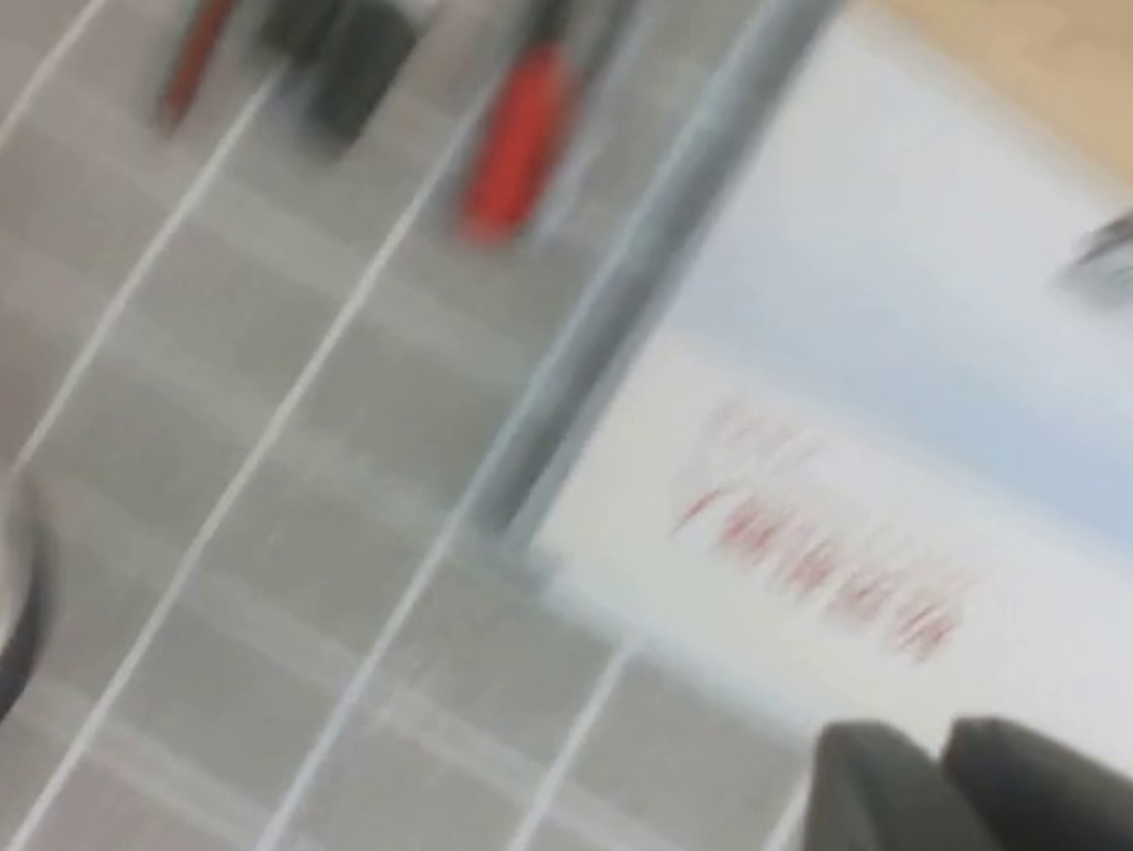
How wide is the black cap at pixel (x=378, y=37) from the gripper's point of view? -> Something like 1.7 cm.
What is the longest dimension of the black cap at pixel (x=378, y=37)? -> My estimate is 3.6 cm.
